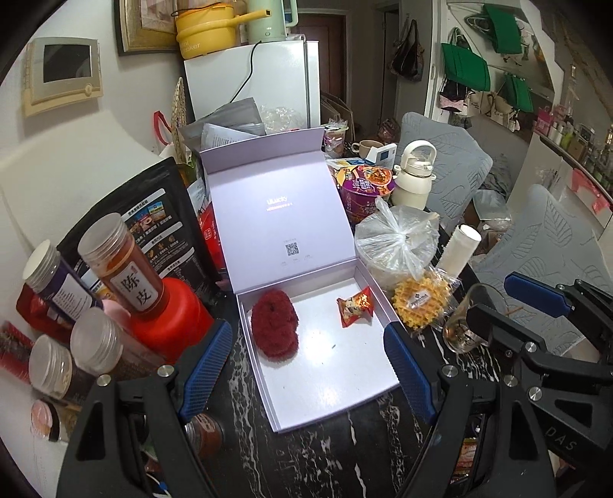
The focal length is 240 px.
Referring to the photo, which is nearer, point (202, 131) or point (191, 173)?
point (202, 131)

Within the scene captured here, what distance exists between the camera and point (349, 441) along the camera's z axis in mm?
258

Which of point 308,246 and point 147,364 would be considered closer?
point 147,364

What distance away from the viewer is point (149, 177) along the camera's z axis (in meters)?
0.24

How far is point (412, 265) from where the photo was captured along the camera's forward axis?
35.1 centimetres

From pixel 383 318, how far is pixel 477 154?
55.3cm

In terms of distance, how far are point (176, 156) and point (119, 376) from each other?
1.641 ft

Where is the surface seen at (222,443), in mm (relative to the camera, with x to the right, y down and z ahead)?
(-124, 273, 254)

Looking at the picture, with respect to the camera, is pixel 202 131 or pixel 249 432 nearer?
pixel 249 432

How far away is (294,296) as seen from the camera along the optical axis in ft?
1.38

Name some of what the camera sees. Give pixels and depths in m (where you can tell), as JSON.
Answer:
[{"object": "small red snack packet", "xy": [356, 306], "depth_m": 0.368}, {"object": "glass", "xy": [455, 333]}, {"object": "paper roll", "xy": [459, 248], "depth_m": 0.363}, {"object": "red canister", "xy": [172, 318], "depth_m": 0.236}, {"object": "noodle cup", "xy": [367, 187], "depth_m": 0.481}, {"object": "tied plastic bag", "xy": [398, 237], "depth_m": 0.374}]

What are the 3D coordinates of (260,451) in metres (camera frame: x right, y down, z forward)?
(-0.064, 0.275, 0.250)

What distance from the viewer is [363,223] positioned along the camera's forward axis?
0.41 m

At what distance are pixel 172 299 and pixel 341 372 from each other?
26.2 centimetres

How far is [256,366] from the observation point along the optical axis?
12.26 inches

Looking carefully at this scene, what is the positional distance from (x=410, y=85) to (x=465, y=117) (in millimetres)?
588

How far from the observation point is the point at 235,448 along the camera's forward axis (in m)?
0.25

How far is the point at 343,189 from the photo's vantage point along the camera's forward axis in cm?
49.2
